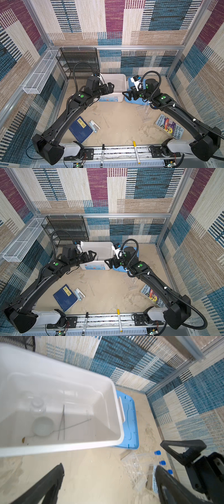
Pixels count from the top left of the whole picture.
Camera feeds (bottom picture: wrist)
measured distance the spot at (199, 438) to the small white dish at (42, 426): 31.6 inches
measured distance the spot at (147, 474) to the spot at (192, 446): 15.5 inches
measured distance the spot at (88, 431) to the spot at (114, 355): 15.0 inches
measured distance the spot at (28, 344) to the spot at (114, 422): 15.9 inches
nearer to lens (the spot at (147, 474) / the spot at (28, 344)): the spot at (28, 344)
